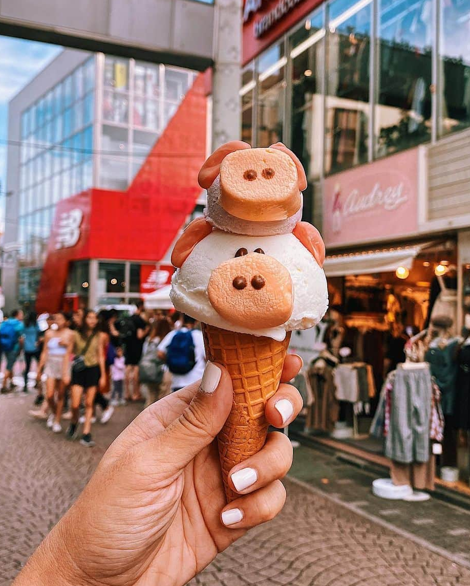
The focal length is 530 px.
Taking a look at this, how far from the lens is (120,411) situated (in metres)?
11.6

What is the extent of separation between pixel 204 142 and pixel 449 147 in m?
18.2

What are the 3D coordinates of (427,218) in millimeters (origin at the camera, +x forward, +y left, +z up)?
(8129, -3020, 1171)

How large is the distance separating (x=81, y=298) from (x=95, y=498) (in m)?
25.2

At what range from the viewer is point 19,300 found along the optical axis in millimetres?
35819

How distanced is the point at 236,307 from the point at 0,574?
3973 millimetres

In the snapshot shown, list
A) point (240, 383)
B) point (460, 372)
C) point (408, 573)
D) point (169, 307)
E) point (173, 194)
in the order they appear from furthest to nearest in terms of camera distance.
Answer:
point (173, 194)
point (169, 307)
point (460, 372)
point (408, 573)
point (240, 383)

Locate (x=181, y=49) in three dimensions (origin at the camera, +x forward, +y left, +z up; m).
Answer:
(8.90, 0.91, 4.15)

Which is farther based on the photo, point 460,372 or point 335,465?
point 335,465

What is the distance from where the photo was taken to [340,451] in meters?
8.26

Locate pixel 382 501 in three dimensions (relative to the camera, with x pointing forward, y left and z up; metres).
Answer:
(6.12, -1.72, -2.43)

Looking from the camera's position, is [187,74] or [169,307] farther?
[187,74]

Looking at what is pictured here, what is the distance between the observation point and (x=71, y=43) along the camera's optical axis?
355 inches

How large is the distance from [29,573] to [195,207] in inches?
1056

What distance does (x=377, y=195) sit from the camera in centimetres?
921

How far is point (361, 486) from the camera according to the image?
6675 mm

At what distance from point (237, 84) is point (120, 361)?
6.98 m

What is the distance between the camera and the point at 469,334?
21.8 ft

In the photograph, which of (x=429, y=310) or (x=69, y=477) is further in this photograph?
(x=429, y=310)

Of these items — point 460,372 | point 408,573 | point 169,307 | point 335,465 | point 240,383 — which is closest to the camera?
point 240,383

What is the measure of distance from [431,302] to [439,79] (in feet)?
11.3

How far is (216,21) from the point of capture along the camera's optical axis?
23.8ft

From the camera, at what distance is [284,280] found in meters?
1.53
